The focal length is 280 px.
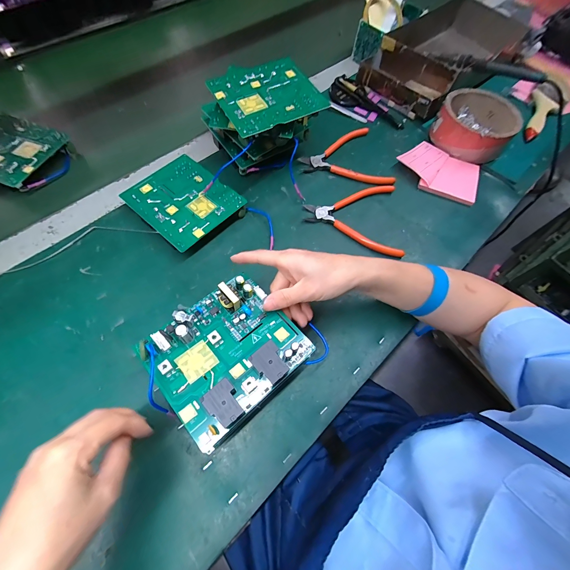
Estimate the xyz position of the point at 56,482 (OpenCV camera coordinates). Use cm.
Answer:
(-13.5, 11.7, 16.6)

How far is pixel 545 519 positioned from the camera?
0.463 ft

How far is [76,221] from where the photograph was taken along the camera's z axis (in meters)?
0.384

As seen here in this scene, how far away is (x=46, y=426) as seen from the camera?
0.909ft

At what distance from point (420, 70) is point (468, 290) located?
42.5cm

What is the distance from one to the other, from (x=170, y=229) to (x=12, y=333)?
207 millimetres

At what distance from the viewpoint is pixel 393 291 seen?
0.288 meters

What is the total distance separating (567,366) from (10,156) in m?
0.683

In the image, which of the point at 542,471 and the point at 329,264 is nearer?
the point at 542,471

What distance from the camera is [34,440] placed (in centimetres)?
27.1

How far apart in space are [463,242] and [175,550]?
1.567 ft

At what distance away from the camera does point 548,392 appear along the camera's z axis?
0.709 feet

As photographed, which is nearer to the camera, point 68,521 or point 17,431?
point 68,521

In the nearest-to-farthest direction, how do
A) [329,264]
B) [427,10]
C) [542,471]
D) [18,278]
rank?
[542,471] → [329,264] → [18,278] → [427,10]

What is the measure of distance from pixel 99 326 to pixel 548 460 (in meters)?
0.410

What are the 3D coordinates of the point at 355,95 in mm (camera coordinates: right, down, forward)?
(129, -345, 511)

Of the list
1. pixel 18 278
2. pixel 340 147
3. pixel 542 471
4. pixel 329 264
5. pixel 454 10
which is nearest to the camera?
pixel 542 471

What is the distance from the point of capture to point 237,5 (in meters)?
0.750

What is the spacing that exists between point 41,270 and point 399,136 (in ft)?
1.884

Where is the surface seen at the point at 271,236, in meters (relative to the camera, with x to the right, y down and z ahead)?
(-0.019, -0.067, 0.386)

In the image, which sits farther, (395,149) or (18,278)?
(395,149)

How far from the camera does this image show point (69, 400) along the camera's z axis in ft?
0.944

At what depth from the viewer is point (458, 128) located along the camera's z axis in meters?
0.425
